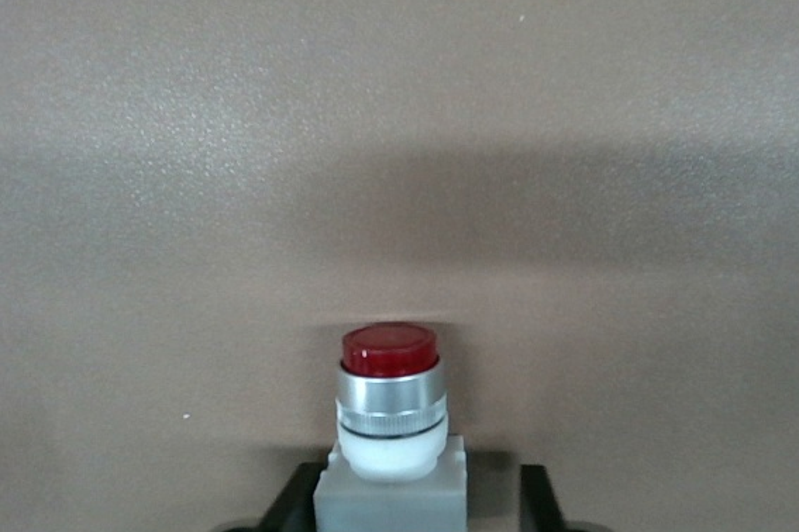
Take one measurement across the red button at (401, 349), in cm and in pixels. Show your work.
Real size ≈ 2.2 cm
Endpoints: (343, 349), (436, 349)
Size in the image = 436 - 343 = 93 px
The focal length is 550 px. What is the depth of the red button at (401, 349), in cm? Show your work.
Distance = focal length · real size / size in the image = 550 · 2.2 / 93 = 13.0 cm
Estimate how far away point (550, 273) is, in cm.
14.8
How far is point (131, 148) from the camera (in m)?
0.14
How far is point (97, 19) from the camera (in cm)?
12.8
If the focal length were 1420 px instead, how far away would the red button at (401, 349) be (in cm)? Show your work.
Distance = focal length · real size / size in the image = 1420 · 2.2 / 93 = 33.6 cm
